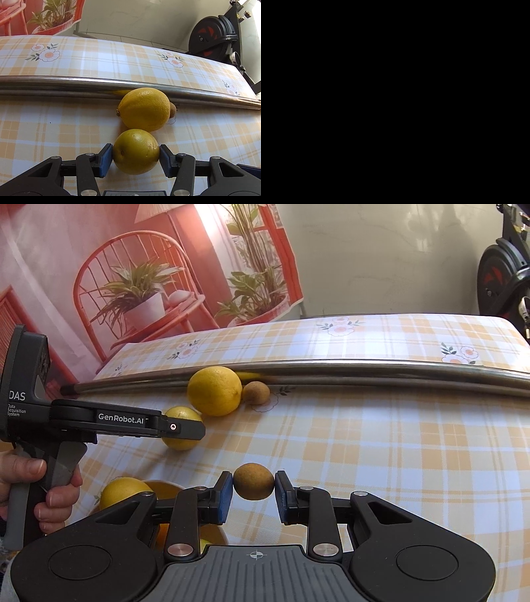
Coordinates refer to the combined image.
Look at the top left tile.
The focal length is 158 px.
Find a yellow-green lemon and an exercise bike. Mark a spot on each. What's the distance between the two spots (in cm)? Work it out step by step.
Yellow-green lemon: at (135, 151), depth ≈ 13.1 cm
Exercise bike: at (213, 35), depth ≈ 97.1 cm
Gap across the image ≈ 83.3 cm
Depth gap = 97.1 - 13.1 = 84.0 cm
Straight-line distance = √(gap across the image² + depth gap²) = √(83.3² + 84.0²) = 118.3 cm
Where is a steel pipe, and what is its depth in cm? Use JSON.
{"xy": [53, 85], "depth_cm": 17.7}
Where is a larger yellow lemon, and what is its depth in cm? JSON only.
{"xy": [144, 109], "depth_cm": 17.1}
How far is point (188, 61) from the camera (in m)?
0.369
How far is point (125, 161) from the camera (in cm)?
13.3
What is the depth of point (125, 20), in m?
1.142
